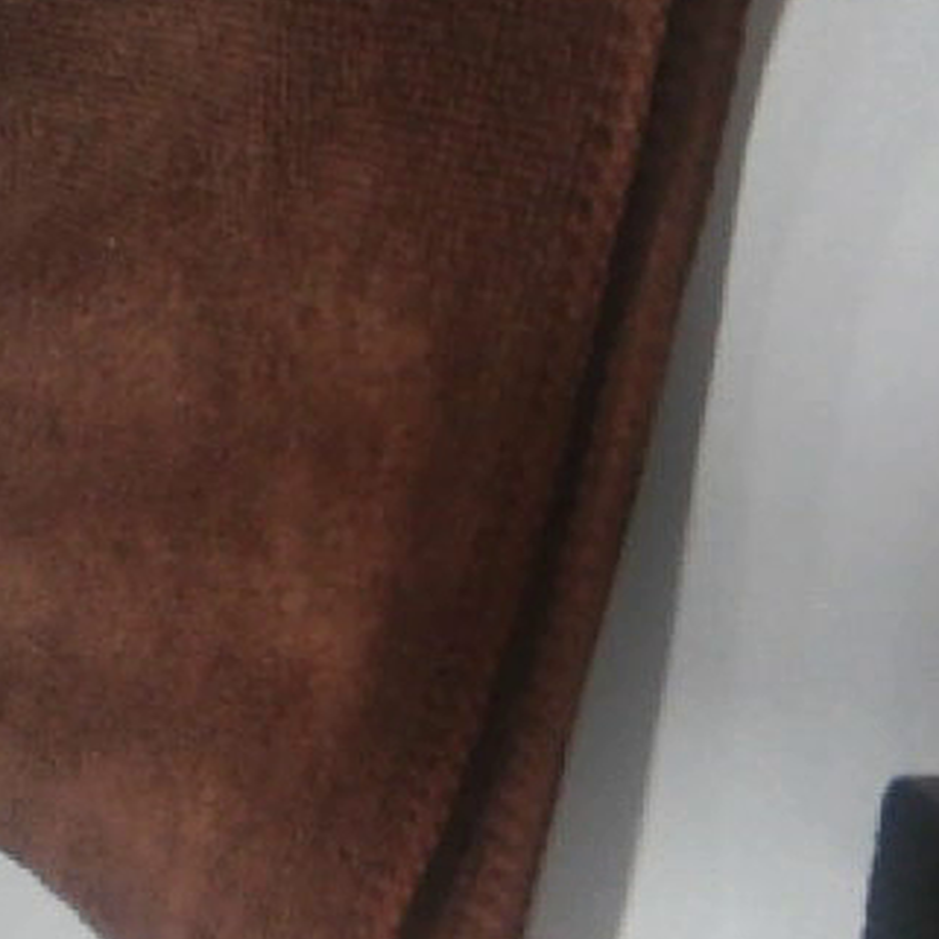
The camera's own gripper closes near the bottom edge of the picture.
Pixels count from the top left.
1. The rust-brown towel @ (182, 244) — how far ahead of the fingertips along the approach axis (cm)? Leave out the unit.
5.5
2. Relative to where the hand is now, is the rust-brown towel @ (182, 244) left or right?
left
